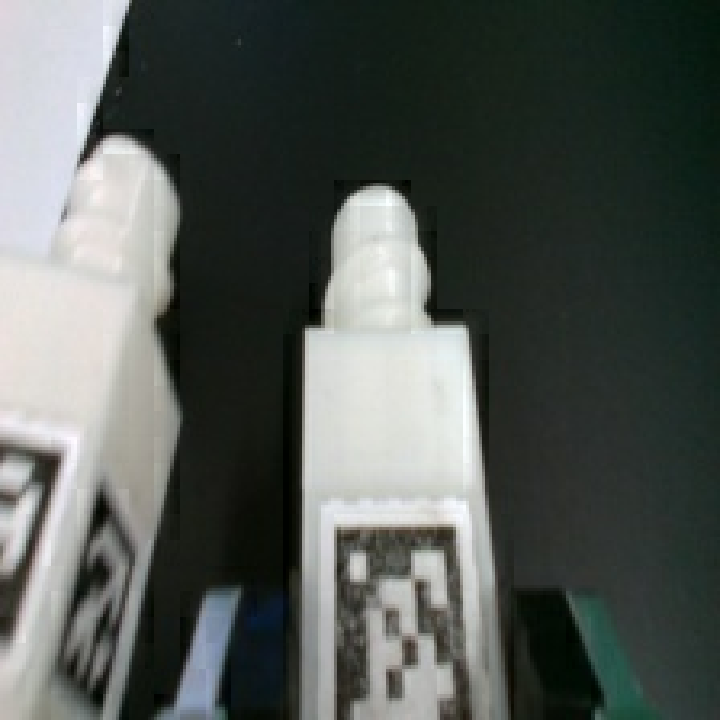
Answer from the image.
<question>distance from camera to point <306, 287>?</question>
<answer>136 mm</answer>
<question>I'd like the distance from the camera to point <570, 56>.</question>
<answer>174 mm</answer>
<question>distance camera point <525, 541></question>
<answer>117 mm</answer>
